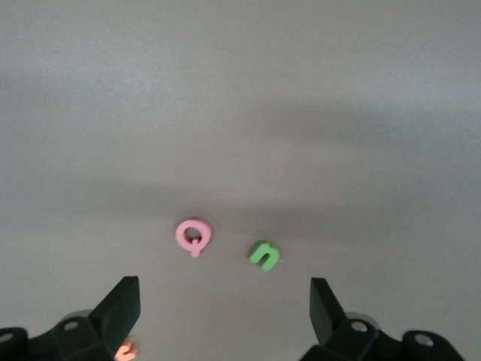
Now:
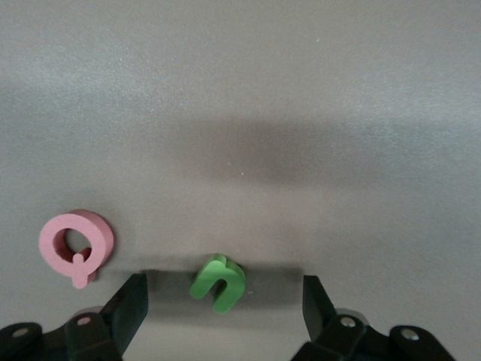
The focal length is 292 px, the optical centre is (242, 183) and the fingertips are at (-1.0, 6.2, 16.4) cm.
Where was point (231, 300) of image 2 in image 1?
[272, 263]
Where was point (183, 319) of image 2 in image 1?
[245, 273]
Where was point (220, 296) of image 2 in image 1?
[266, 261]
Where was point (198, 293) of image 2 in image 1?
[254, 260]
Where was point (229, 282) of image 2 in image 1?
[271, 254]
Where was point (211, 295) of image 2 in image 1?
[260, 261]
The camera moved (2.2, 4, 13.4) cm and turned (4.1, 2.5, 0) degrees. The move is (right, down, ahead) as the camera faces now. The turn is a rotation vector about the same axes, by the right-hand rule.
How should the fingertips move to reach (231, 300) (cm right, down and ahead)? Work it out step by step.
Same point in image 1: (272, 263)
Lens distortion: small
With the camera's turn undone = (272, 263) rotated by (-4.1, -2.5, 0) degrees = (260, 286)
Disparity in x = 260 - 231 = 29 px
Pixels from centre = 260 - 242 = 18 px
Depth = (focal length * move right - pixels from centre * move ahead) / disparity = (292 * 2.2 - 18 * 13.4) / 29 = (642.4 - 241.2) / 29 = 401.2 / 29 = 13.8 cm
Right of the camera = (x - centre x) * depth / focal length = (231 - 242) * 13.8 / 292 = -0.5 cm
Down from the camera = (y - centre y) * depth / focal length = (300 - 183) * 13.8 / 292 = 5.5 cm
From the fingertips = (right, down, depth) - fingertips = (-0.5, 5.5, 13.8) - (-1.0, 6.2, 16.4) = (0.5, -0.7, -2.6) cm
If I closed now, would that point be between the fingertips? maybe
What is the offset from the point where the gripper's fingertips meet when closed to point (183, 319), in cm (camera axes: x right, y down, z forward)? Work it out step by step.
Same point in image 1: (245, 273)
Lens distortion: small
With the camera's turn undone = (245, 273) rotated by (-4.1, -2.5, 0) degrees = (232, 296)
Disparity in x = 232 - 183 = 49 px
Pixels from centre = 232 - 242 = -10 px
Depth = (focal length * move right - pixels from centre * move ahead) / disparity = (292 * 2.2 - (-10) * 13.4) / 49 = (642.4 - (-134)) / 49 = 776.4 / 49 = 15.8 cm
Right of the camera = (x - centre x) * depth / focal length = (183 - 242) * 15.8 / 292 = -3.2 cm
Down from the camera = (y - centre y) * depth / focal length = (319 - 183) * 15.8 / 292 = 7.4 cm
From the fingertips = (right, down, depth) - fingertips = (-3.2, 7.4, 15.8) - (-1.0, 6.2, 16.4) = (-2.2, 1.2, -0.6) cm
If I closed now, would that point be between the fingertips? maybe
